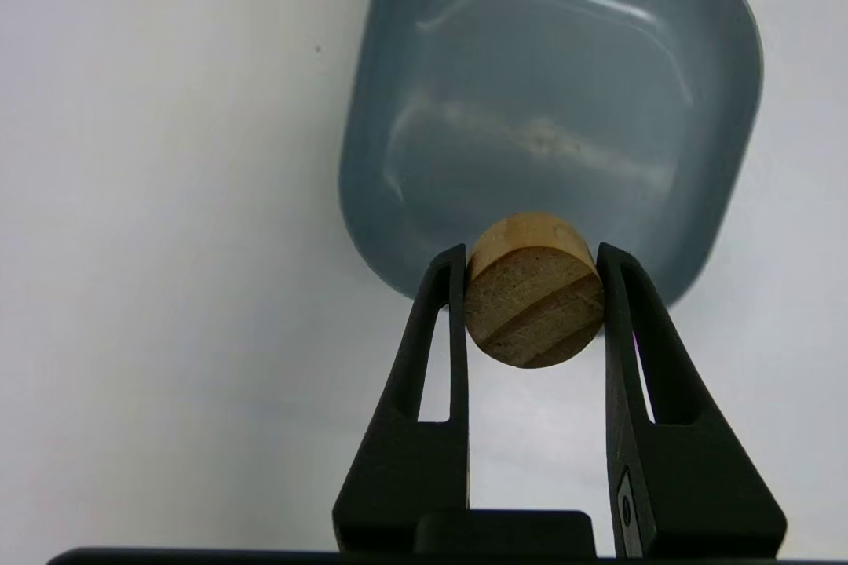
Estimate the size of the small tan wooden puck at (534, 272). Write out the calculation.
Physical size ~ 3.6 cm
Edge pixels: (534, 213), (534, 367)
Apparent size = 367 - 213 = 154 px
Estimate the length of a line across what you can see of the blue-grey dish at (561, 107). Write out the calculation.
Physical size ~ 14.6 cm
Edge pixels: (345, 140), (743, 152)
Apparent size = sqrt((743 - 345)**2 + (152 - 140)**2) = 398 px
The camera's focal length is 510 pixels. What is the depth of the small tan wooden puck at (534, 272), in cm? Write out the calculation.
Distance from the camera = focal length * physical size / apparent size = 510 * 3.6 / 154 = 11.9 cm
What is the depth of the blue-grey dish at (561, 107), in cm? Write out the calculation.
Distance from the camera = focal length * physical size / apparent size = 510 * 14.6 / 398 = 18.7 cm
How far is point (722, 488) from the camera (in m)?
0.07
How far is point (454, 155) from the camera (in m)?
0.20
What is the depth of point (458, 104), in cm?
19.1
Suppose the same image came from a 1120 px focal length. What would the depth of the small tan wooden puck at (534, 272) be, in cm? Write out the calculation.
Distance from the camera = focal length * physical size / apparent size = 1120 * 3.6 / 154 = 26.2 cm
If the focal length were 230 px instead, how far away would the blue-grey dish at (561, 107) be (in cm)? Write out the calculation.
Distance from the camera = focal length * physical size / apparent size = 230 * 14.6 / 398 = 8.4 cm
